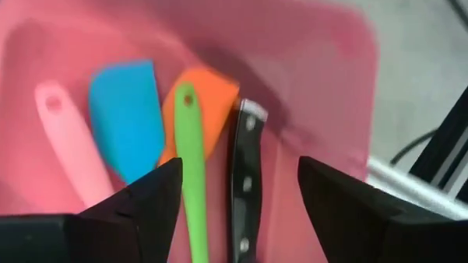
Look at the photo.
<question>In the wrist camera image, does the gripper need to move up or down to point straight at the black-handled knife located at column 242, row 193?</question>
<answer>down</answer>
